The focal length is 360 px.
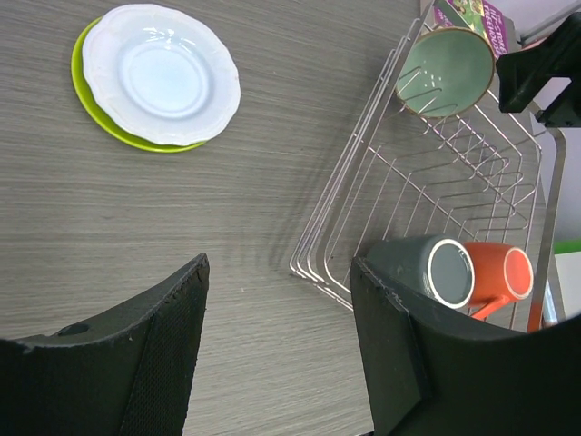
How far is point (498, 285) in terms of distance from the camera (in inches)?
14.86

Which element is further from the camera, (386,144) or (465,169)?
(465,169)

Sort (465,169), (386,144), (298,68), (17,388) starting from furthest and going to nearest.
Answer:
(465,169)
(386,144)
(298,68)
(17,388)

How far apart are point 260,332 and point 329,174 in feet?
0.679

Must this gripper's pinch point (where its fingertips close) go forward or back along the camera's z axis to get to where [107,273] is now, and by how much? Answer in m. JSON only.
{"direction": "forward", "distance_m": 0.166}

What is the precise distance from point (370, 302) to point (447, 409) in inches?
1.94

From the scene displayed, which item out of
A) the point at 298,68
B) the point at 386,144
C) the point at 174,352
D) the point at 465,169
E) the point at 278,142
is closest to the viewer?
the point at 174,352

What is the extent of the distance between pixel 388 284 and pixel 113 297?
282 millimetres

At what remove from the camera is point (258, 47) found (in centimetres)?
43.4

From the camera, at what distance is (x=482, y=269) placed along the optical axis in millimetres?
390

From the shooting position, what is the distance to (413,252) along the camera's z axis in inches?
14.17

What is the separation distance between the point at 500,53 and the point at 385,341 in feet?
2.408

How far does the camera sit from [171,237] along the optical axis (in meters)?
0.347

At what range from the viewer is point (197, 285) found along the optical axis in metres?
0.127

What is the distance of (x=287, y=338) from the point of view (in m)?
0.385

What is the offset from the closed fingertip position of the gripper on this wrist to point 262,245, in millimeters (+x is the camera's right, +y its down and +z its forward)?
(-28, 10, 241)

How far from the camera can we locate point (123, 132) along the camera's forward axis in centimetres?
32.8

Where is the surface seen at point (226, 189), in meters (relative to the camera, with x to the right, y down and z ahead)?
(-0.070, -0.033, 0.382)

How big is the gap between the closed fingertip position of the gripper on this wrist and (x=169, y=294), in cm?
5.8

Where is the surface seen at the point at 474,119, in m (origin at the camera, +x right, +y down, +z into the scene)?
(0.322, -0.177, 0.623)

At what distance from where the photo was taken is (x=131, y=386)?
72 mm

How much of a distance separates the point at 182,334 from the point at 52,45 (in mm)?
349

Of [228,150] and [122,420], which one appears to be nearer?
[122,420]

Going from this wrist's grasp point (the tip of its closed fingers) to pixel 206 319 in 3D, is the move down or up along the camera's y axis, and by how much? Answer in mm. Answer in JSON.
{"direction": "down", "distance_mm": 79}

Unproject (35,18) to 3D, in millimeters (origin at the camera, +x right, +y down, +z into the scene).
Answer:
(-235, -185, 324)

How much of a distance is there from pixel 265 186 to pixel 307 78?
0.164 meters

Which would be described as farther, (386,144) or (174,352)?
(386,144)
